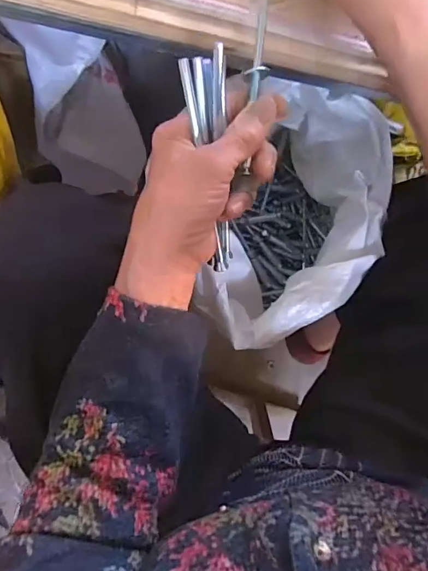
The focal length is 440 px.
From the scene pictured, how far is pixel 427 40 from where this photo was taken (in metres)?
0.248

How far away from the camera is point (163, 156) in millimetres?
268

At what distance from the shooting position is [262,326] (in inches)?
17.38

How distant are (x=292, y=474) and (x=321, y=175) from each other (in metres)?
0.369

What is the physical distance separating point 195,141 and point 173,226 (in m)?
0.061

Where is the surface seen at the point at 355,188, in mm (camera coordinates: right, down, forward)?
(157, -109, 482)

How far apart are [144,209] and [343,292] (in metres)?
0.262

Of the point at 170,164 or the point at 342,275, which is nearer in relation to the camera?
the point at 170,164

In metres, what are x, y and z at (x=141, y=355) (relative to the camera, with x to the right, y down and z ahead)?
(-0.045, 0.043, 0.275)

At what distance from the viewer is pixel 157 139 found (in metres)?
0.278

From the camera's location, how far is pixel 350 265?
454 millimetres

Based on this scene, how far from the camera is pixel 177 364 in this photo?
30.1 centimetres

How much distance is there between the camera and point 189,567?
251mm

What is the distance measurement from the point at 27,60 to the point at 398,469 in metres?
0.545

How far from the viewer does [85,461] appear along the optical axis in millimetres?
272

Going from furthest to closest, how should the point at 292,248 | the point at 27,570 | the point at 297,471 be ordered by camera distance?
the point at 292,248, the point at 297,471, the point at 27,570

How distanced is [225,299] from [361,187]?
0.199 m

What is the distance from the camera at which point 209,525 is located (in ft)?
0.946

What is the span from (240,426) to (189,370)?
0.166 meters

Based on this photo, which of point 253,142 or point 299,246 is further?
point 299,246

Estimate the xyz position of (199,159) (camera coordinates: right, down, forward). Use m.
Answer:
(-0.008, -0.075, 0.253)

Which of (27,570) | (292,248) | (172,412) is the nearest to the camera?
(27,570)

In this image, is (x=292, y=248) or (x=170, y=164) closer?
(x=170, y=164)
